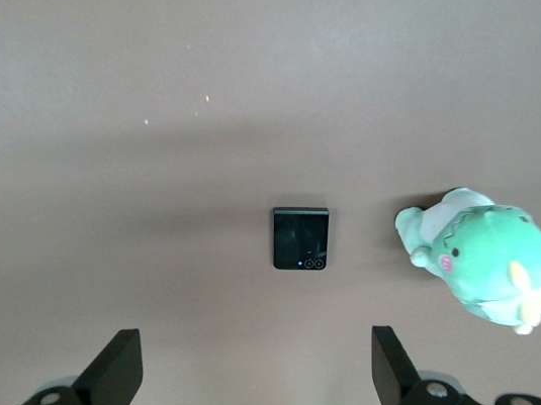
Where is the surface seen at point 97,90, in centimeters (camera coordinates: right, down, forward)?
(-21.0, -13.7, 47.7)

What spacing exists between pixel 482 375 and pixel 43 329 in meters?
0.654

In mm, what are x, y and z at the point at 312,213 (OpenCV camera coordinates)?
(54, 14, 499)

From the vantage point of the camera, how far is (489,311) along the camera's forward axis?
0.346 m

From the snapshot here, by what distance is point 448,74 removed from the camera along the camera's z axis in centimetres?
45.1

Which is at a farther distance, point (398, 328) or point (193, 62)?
point (398, 328)

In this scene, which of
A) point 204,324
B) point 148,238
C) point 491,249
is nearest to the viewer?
point 491,249

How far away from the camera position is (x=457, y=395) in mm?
102

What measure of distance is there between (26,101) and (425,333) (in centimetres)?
61.5

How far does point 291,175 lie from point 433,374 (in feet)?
1.224

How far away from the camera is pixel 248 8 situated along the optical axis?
441mm

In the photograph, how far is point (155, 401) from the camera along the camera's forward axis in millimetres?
615

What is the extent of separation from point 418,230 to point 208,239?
0.267 m

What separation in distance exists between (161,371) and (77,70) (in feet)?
1.436

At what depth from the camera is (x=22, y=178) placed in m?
0.515

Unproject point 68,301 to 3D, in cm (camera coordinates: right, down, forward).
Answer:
(-28.8, 14.1, 56.8)

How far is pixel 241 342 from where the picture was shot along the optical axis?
576mm

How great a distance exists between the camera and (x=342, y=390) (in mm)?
595

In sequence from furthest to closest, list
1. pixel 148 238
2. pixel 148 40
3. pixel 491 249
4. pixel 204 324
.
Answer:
pixel 204 324, pixel 148 238, pixel 148 40, pixel 491 249

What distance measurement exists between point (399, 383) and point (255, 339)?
1.597ft

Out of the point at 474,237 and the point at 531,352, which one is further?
the point at 531,352

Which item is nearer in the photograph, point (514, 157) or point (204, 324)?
point (514, 157)

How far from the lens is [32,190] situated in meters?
0.520
